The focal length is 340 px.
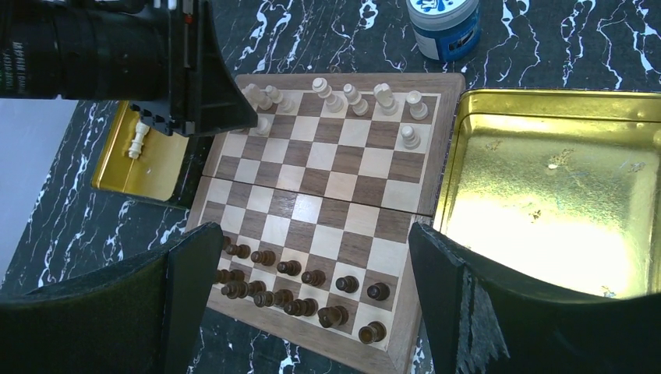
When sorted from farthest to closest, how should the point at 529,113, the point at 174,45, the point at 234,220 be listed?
the point at 234,220
the point at 529,113
the point at 174,45

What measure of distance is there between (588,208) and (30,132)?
2.790ft

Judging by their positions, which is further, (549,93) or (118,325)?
(549,93)

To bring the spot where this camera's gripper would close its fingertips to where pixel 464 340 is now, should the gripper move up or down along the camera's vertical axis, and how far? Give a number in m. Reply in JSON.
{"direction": "down", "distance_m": 0.023}

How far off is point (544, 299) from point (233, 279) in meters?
0.33

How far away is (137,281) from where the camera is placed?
0.277 ft

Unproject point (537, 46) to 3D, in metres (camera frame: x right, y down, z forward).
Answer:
(0.201, -0.140, 0.325)

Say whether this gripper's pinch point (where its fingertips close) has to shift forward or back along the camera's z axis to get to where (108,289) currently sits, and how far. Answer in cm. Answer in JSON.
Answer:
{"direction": "back", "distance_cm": 7.5}

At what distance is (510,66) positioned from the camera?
13.01 inches

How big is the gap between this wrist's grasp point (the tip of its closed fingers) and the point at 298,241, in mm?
200

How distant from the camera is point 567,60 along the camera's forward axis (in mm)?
311

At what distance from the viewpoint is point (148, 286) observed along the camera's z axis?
8.9 centimetres

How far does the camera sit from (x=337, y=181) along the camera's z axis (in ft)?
1.13

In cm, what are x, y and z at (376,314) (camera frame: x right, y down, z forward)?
(4.0, 10.8, 29.5)

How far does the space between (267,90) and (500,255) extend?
0.987ft

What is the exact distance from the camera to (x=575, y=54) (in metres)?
0.31

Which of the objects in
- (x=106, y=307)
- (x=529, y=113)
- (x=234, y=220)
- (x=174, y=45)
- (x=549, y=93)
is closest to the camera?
(x=106, y=307)

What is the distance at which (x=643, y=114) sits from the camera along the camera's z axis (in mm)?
262

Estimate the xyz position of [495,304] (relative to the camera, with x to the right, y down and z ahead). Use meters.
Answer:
(0.036, 0.025, 0.074)

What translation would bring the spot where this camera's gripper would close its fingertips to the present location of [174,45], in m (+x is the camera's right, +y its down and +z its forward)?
(-0.094, -0.113, 0.070)

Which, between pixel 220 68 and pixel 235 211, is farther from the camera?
pixel 235 211

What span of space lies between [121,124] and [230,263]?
0.30 meters

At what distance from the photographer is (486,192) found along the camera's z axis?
305mm

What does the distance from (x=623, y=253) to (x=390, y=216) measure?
0.589ft

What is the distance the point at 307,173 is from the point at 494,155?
18.4 centimetres

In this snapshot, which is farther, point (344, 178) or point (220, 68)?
point (344, 178)

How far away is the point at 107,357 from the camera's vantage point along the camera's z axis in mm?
73
